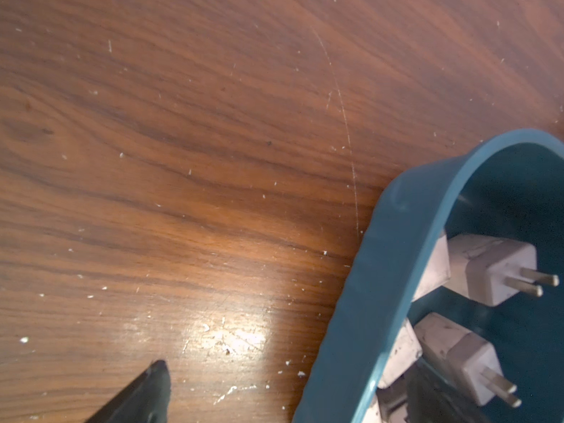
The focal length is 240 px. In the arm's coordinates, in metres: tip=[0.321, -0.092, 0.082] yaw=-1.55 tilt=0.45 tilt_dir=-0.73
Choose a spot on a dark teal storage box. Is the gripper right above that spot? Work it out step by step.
Dark teal storage box: at (522, 189)
Spot straight below the gripper: (254, 290)
Gap right in the image ≈ 0.165 m
Gap up in the image ≈ 0.058 m
Image right, in the arm's axes = (cos(yaw), sin(yaw)) = (cos(-1.55), sin(-1.55)) = (0.021, -1.000)
Image up, in the arm's axes = (-sin(yaw), cos(yaw)) = (1.000, 0.021)
Move = gap right × image right + gap up × image up = 0.165 × (0.021, -1.000) + 0.058 × (1.000, 0.021) = (0.061, -0.164) m
New position = tip + move = (0.321, -0.092) + (0.061, -0.164) = (0.382, -0.256) m
Length of the move = √(0.061² + (-0.164)²) = 0.175 m
Lined up (within 0.02 m)? 0.175 ≥ 0.02, so no
